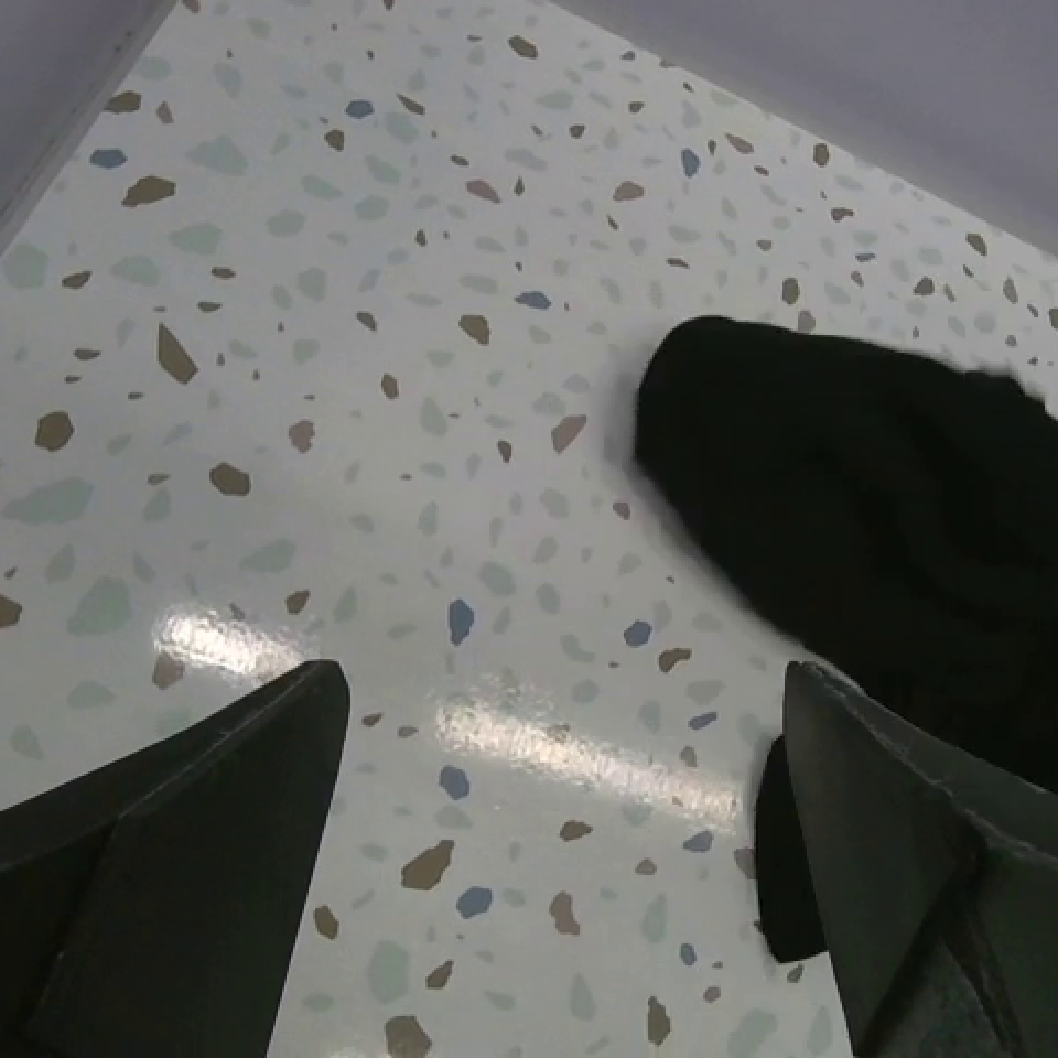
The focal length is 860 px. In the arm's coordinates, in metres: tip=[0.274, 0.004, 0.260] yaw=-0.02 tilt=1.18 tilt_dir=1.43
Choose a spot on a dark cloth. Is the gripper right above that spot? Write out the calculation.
Dark cloth: at (999, 574)
Going straight down, the gripper lands at: (415, 766)
Offset right in the image ≈ 0.303 m
Offset up in the image ≈ 0.105 m
Image right, in the arm's axes = (cos(yaw), sin(yaw)) = (cos(-0.02), sin(-0.02)) = (1.000, -0.020)
Image up, in the arm's axes = (-sin(yaw), cos(yaw)) = (0.020, 1.000)
Move = offset right × image right + offset up × image up = 0.303 × (1.000, -0.020) + 0.105 × (0.020, 1.000) = (0.305, 0.099) m
Target = tip + move = (0.274, 0.004) + (0.305, 0.099) = (0.579, 0.103) m
Distance to move = √(0.305² + 0.099²) = 0.321 m
Lined up (within 0.02 m)? 0.321 ≥ 0.02, so no
